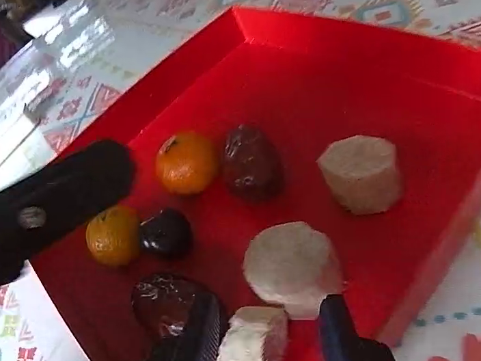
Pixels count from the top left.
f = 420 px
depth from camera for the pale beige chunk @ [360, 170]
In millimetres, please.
around 178mm
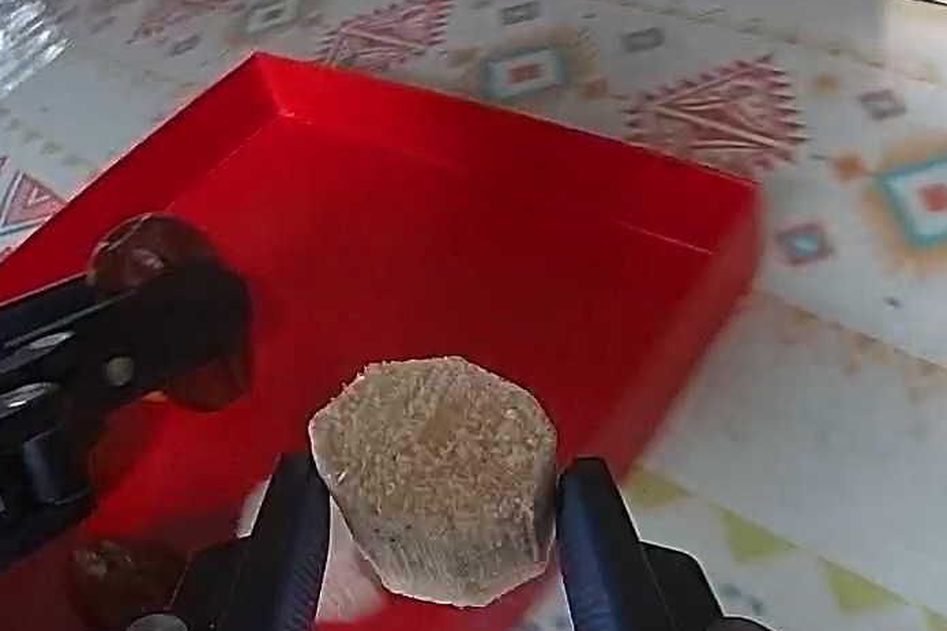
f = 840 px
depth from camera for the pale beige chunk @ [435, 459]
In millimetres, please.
around 111mm
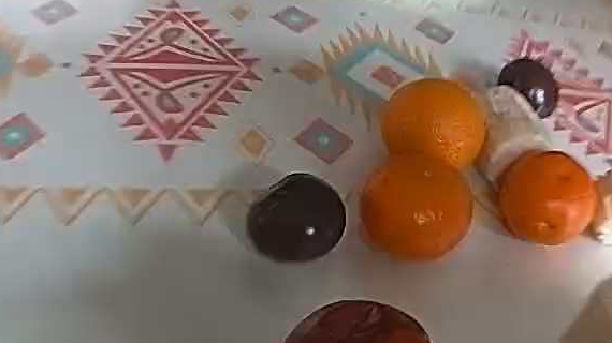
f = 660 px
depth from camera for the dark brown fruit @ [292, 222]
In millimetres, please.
around 183mm
